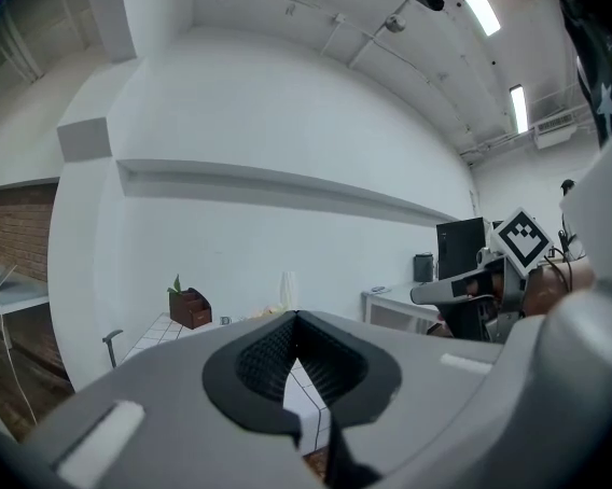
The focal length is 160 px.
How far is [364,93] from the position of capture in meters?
1.28

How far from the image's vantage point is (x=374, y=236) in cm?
128.7

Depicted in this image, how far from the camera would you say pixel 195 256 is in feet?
2.49

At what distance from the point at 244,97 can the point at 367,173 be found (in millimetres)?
994

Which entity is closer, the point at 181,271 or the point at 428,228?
the point at 181,271

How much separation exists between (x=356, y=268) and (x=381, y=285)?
0.34 meters

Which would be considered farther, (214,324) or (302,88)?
(302,88)

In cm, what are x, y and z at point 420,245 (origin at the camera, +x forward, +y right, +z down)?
(160.0, 126.3, 2.0)

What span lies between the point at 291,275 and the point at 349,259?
609mm

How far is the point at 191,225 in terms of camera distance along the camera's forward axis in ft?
2.48

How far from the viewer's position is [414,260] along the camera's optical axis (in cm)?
150.9

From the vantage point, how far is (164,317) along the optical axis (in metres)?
0.53

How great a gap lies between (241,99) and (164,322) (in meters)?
1.24

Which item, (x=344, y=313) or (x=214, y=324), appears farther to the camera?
(x=344, y=313)

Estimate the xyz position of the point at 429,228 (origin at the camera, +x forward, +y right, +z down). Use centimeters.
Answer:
(172.3, 150.2, -17.1)

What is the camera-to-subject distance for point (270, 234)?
3.078 ft

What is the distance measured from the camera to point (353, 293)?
1165mm

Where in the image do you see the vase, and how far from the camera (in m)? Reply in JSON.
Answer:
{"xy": [288, 290], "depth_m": 0.667}
